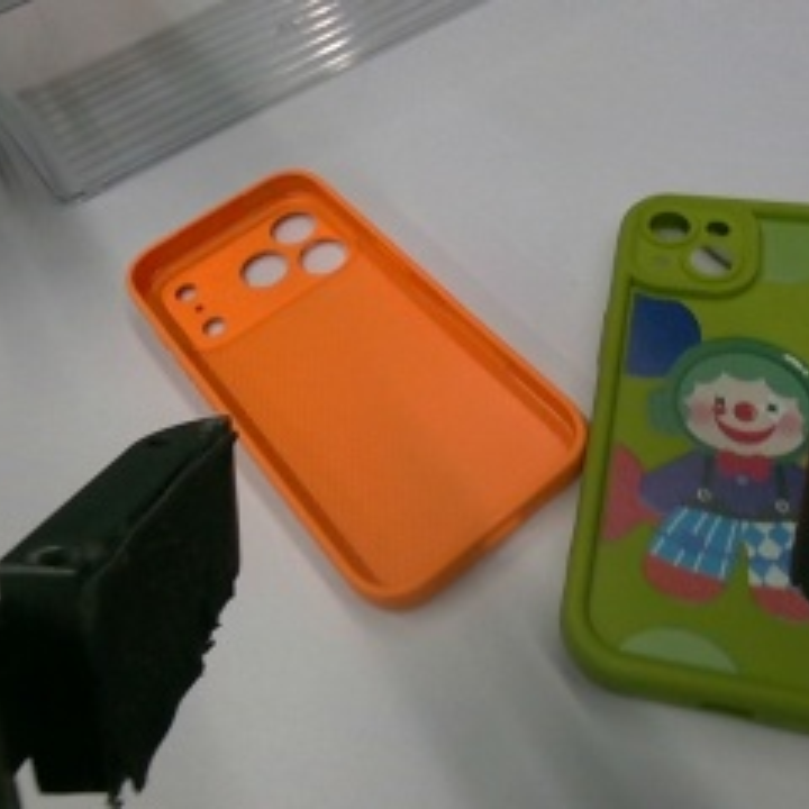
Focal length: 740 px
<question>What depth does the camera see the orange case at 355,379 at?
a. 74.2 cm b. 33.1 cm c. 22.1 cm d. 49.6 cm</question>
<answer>c</answer>
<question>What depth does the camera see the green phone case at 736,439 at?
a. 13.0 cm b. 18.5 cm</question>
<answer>b</answer>
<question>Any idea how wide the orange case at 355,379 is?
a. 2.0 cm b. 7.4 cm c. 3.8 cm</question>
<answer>b</answer>
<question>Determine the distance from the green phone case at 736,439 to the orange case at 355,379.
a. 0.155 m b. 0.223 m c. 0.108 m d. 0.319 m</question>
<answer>c</answer>
